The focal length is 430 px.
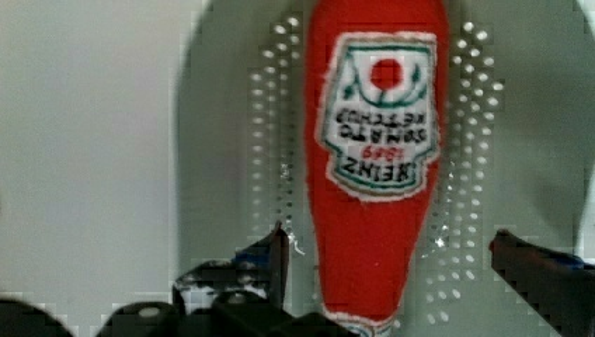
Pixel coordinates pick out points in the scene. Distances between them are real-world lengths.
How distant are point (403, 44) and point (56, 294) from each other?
7.49 inches

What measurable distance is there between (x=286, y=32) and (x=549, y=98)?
127 mm

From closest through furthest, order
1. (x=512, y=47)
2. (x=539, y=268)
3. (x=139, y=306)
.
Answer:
(x=139, y=306), (x=539, y=268), (x=512, y=47)

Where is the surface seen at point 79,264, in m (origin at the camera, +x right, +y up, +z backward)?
(-0.106, -0.048, -0.206)

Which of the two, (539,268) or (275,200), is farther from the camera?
(275,200)

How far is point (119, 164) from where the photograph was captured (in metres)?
0.211

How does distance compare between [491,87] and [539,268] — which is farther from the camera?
[491,87]

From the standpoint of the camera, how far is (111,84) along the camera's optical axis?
20.6 centimetres

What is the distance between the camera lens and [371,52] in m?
0.161

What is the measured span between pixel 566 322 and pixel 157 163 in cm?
17.7

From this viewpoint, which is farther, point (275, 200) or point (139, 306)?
point (275, 200)

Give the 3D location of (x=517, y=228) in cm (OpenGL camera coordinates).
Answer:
(10.5, -3.2, -21.5)

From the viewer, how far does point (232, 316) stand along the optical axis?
9.6 centimetres

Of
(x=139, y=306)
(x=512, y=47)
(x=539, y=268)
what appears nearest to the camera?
(x=139, y=306)

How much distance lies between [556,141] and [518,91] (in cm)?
3.0

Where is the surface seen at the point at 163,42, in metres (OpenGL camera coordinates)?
(-0.066, 0.057, -0.204)

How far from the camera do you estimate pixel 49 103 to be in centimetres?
20.5

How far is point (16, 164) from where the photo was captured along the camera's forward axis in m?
0.204

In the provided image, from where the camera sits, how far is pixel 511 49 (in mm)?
201

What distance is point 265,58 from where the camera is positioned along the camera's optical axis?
0.669 feet

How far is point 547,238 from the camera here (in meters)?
0.216

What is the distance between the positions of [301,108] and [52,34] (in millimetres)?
121

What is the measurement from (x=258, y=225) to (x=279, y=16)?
100mm
